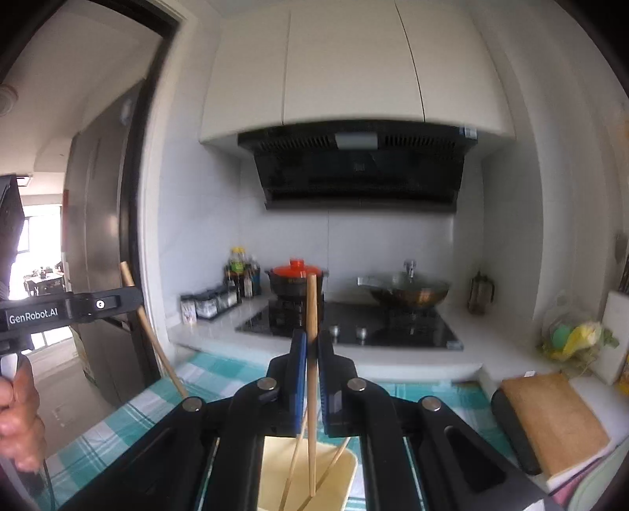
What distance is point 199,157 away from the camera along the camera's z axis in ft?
2.853

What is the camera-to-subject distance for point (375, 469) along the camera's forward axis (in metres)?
0.043

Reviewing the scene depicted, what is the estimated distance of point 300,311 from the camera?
916 millimetres

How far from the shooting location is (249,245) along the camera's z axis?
1270mm

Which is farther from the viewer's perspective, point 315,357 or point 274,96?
point 274,96

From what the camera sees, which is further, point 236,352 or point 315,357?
point 236,352

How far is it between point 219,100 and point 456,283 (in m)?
1.384

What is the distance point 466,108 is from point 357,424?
977mm

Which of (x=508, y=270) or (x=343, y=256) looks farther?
(x=343, y=256)

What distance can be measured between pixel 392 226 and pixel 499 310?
2.077ft

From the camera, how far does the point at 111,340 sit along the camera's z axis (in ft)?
2.714

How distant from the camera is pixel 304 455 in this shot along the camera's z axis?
26.5 cm

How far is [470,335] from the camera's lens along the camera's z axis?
70.2cm

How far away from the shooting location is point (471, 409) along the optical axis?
1.366 feet

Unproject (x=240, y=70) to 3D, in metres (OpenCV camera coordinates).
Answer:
(-0.308, -0.884, 0.749)

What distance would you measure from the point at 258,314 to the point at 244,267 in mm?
308

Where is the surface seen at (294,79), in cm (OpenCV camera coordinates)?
(-6.1, -73.4, 70.9)

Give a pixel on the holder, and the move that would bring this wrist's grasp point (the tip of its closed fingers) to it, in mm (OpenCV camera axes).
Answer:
(273, 468), offset (-53, 244, 127)
